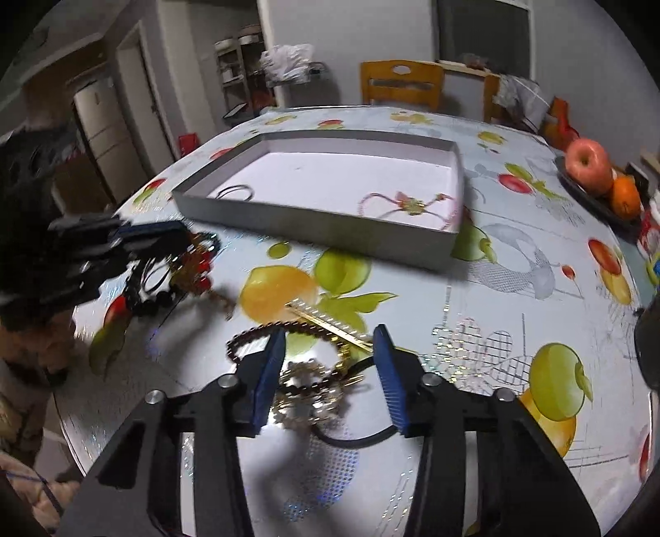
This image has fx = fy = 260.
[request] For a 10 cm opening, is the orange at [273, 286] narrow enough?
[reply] Yes.
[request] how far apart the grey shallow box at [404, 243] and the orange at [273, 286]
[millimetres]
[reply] approx 96 mm
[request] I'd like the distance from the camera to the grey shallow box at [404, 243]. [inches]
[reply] That's 6.4 in.
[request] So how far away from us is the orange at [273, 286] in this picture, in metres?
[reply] Roughly 0.180 m.
